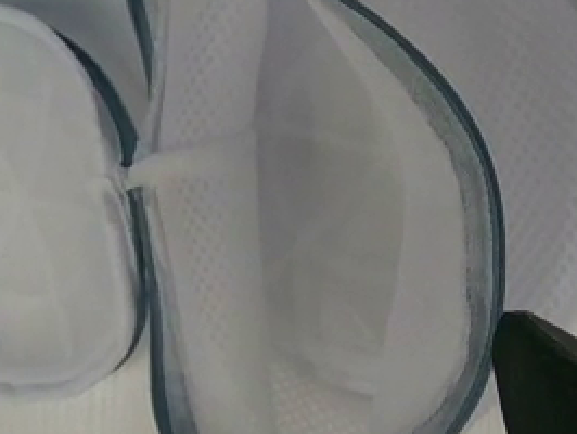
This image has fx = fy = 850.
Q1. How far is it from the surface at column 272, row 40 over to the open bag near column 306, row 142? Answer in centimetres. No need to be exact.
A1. The distance is about 6 cm.

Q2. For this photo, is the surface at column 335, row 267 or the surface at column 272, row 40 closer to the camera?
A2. The surface at column 272, row 40 is in front.

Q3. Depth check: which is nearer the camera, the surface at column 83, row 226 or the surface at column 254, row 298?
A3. The surface at column 254, row 298 is nearer the lens.

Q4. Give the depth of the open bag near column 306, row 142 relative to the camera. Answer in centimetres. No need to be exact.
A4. Estimated at 31 cm.

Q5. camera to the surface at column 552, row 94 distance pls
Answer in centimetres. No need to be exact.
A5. Roughly 24 cm.

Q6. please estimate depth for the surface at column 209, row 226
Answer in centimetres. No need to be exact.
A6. I'd say 27 cm.

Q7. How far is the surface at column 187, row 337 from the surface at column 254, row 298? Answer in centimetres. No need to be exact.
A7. ~3 cm

